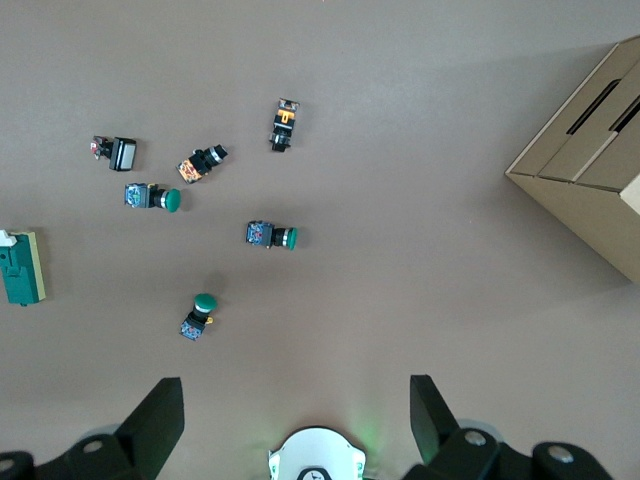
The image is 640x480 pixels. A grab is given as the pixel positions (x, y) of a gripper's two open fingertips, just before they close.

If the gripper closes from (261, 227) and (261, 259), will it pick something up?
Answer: No

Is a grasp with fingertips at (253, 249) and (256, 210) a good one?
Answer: Yes

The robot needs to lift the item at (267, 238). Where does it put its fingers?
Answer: [[270, 248], [274, 216]]

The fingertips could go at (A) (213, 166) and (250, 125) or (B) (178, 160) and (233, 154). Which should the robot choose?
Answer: B

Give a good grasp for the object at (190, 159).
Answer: [[193, 146], [216, 175]]

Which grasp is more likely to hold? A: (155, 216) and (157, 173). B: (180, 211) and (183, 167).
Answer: A

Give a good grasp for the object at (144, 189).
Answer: [[155, 212], [157, 178]]

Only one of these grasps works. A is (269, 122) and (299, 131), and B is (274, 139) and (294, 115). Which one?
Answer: A

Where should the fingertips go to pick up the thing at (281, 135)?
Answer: [[268, 122], [300, 131]]

